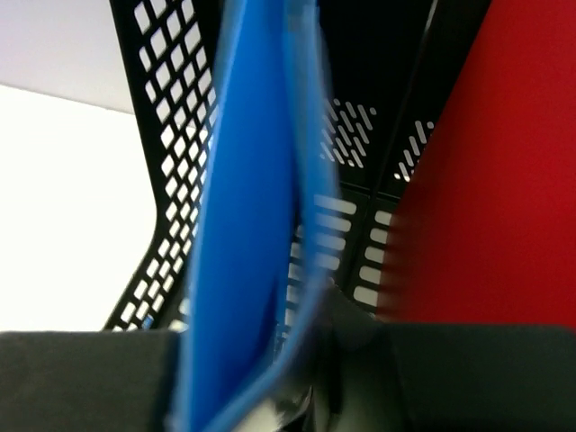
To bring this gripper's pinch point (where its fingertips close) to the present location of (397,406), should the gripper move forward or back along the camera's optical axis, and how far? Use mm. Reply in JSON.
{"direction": "back", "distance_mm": 105}

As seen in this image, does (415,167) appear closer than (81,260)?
Yes

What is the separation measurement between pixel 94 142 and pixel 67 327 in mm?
242

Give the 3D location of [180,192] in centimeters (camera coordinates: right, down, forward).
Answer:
(-9.9, -2.3, 31.1)

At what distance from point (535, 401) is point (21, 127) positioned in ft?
2.010

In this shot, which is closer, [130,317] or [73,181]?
[130,317]

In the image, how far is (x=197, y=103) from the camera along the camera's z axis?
0.294 metres

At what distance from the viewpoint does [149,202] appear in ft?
1.379

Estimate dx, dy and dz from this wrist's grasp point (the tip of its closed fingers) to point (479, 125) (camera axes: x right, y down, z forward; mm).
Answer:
(93, -69, 23)

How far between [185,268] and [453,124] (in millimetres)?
273

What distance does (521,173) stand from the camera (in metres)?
0.117

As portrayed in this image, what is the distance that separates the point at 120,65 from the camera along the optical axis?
40.6 centimetres

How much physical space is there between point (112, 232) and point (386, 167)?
30.9 cm

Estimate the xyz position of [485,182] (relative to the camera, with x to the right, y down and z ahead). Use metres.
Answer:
(0.080, -0.015, 0.145)

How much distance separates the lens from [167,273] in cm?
33.0

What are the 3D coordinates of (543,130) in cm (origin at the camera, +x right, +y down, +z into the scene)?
(8.0, -2.8, 11.2)

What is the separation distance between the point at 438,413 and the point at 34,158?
1.814 ft

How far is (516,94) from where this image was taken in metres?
0.138

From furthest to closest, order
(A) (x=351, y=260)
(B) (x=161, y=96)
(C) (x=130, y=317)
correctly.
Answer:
(A) (x=351, y=260) > (C) (x=130, y=317) > (B) (x=161, y=96)

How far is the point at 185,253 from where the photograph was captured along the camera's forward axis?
0.350 metres

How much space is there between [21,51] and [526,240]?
56.6 centimetres

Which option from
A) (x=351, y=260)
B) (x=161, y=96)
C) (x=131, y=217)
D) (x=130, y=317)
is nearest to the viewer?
(x=161, y=96)

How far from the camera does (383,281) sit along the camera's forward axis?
0.333m

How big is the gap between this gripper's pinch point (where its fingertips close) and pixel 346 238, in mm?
246

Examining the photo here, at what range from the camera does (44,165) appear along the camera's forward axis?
44.8 cm

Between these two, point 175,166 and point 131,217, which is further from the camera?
point 131,217

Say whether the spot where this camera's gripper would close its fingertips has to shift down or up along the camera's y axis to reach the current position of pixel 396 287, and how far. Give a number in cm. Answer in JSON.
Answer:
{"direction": "down", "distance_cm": 2.9}
